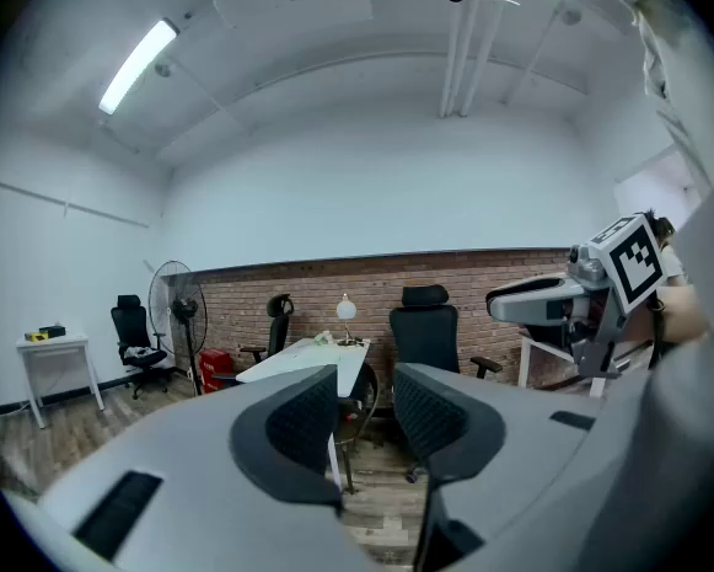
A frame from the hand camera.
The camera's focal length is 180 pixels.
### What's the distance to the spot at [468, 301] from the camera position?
The camera is 4.4 feet from the spot at [468, 301].

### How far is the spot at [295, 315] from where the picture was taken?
It's 5.4 feet away.

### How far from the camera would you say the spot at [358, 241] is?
It's about 4.6 feet away.

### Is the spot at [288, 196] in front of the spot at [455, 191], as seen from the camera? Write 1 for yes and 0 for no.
0

